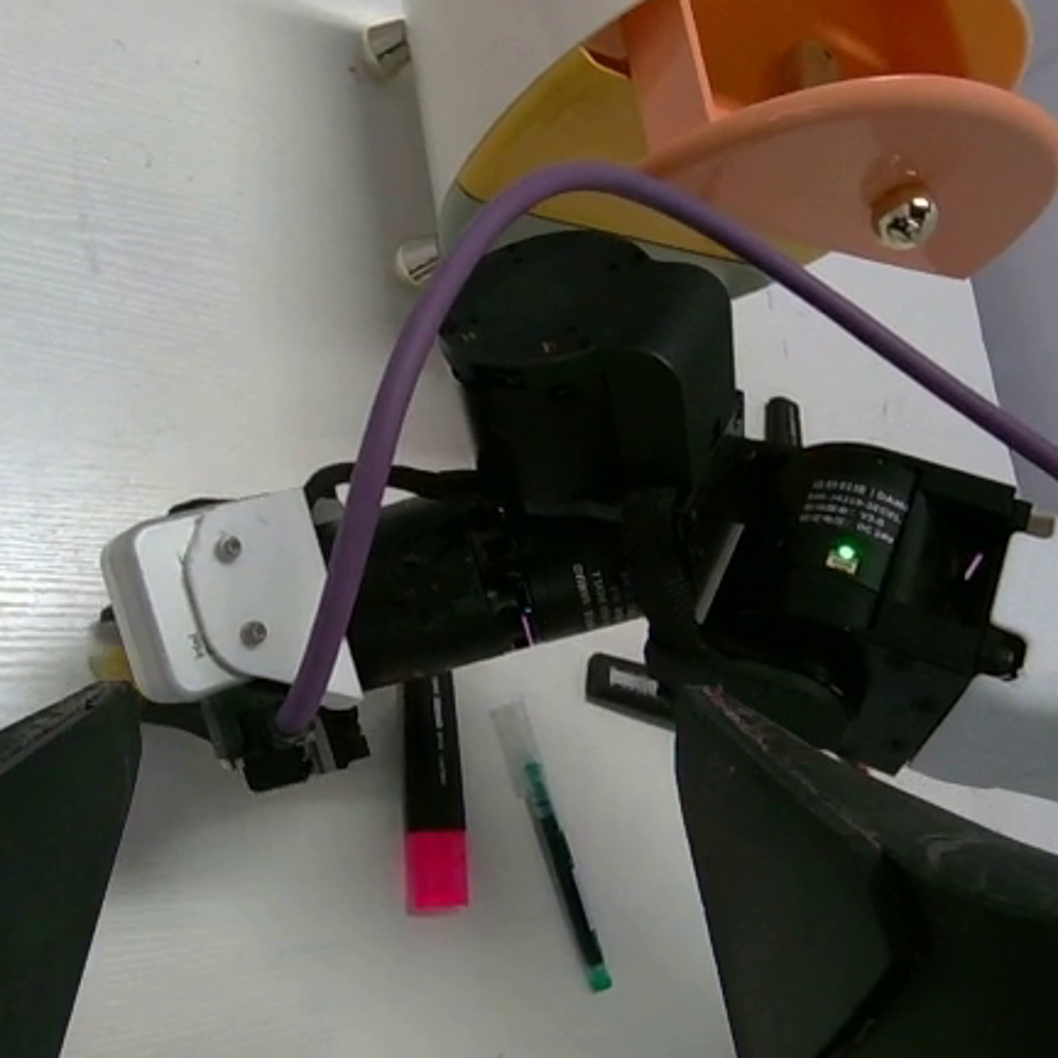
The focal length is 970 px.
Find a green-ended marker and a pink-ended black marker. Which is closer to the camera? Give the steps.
Green-ended marker: pixel (517, 740), depth ≈ 46.0 cm
Pink-ended black marker: pixel (437, 802), depth ≈ 41.7 cm
Comparison: 41.7 < 46.0
Closer: pink-ended black marker
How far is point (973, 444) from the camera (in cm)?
74.8
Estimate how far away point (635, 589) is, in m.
0.258
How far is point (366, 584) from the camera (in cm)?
28.6
